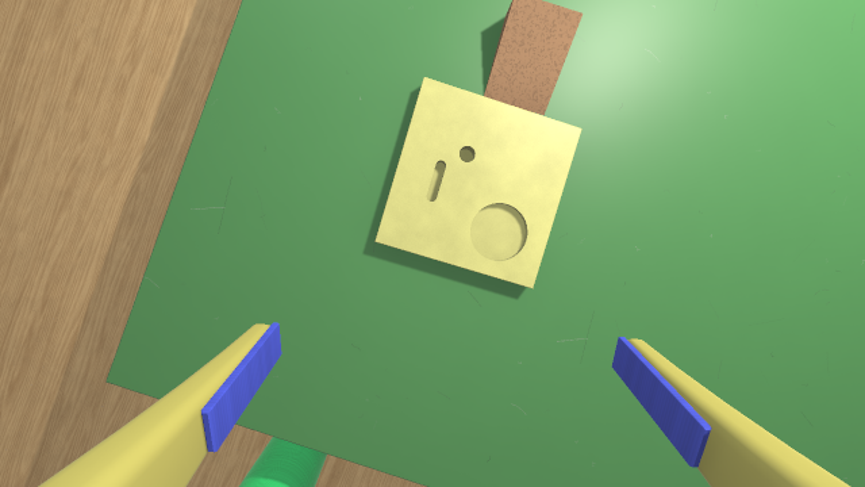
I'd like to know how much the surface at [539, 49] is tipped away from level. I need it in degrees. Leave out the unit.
24
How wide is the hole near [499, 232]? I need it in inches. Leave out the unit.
2.2
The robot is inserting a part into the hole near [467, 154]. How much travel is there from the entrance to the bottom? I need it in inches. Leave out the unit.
0.6
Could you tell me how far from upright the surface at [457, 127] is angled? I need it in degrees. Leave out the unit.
90
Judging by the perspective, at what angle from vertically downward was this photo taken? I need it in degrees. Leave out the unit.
4
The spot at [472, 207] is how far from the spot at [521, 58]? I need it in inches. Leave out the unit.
5.7
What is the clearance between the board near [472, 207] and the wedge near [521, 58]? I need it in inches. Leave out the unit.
0.2
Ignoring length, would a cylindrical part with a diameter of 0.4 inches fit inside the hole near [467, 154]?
yes
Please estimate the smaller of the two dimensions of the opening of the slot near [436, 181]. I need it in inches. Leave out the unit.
0.4
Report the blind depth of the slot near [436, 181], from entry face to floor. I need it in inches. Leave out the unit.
0.4
